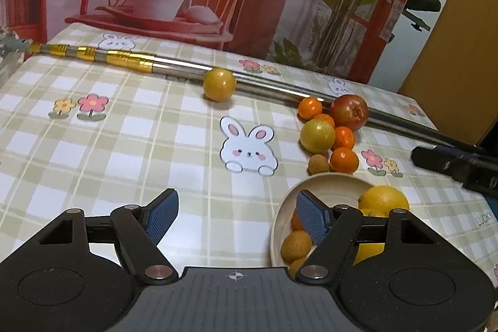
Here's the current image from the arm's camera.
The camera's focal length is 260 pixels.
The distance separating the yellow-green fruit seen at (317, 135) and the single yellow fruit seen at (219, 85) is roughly 14.4 cm.
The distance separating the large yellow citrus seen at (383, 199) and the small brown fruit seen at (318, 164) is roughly 9.1 cm.
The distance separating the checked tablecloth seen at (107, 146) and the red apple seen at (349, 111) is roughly 32.7 cm.
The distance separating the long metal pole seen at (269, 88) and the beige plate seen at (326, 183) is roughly 18.4 cm.
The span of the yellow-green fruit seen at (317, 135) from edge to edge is 4.7 cm.
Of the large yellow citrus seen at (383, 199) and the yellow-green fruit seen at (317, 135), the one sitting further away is the yellow-green fruit.
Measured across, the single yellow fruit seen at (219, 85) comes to 4.5 cm.
